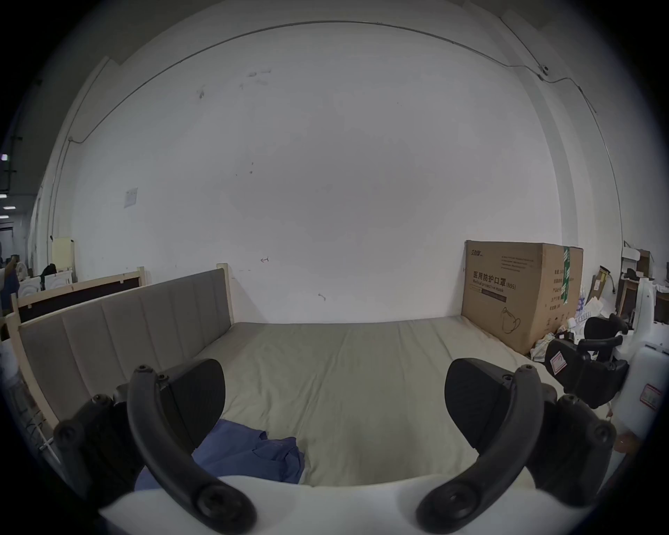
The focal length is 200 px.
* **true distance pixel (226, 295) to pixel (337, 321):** 69.0 cm.
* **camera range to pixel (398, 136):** 100.0 cm.
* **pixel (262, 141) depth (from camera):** 102.1 cm.
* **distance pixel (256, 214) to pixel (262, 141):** 47.6 cm.
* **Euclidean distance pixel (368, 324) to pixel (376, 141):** 109.1 cm.
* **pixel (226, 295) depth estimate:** 106.9 cm.
